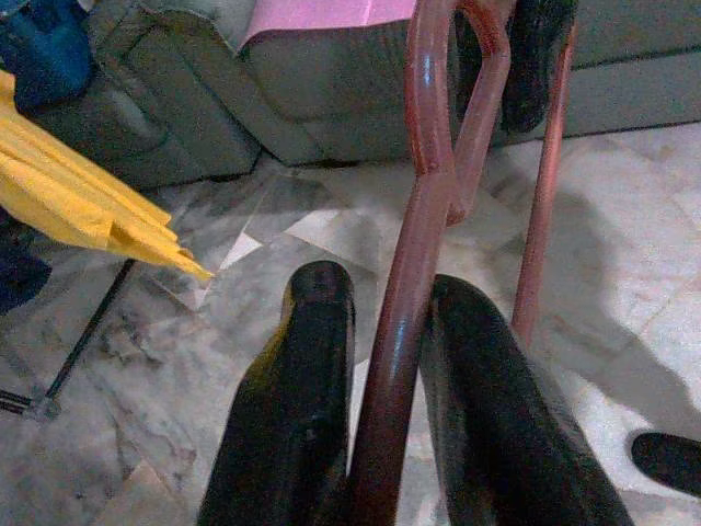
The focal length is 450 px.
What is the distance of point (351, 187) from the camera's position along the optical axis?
3.709ft

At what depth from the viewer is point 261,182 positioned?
129.7 cm

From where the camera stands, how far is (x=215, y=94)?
1.054 metres

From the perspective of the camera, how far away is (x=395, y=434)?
0.072 metres

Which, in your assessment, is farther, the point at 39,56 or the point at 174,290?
the point at 174,290

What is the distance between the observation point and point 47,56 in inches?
38.26

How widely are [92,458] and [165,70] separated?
88.4 centimetres

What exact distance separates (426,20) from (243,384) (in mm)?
76

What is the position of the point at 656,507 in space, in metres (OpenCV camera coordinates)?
(0.397, 0.322, 0.585)

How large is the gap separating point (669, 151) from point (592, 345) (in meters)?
0.449

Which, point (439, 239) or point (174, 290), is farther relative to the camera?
point (174, 290)

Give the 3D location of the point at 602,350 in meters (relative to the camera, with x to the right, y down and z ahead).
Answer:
(0.400, 0.141, 0.714)

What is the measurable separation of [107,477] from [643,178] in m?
1.251

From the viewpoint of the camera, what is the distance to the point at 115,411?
3.389 ft

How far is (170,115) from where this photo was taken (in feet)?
3.710

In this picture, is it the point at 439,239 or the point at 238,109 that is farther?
the point at 238,109

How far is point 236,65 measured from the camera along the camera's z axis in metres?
0.930

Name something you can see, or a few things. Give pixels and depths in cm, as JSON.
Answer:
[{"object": "rod", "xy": [411, 285], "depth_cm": 8.1}]
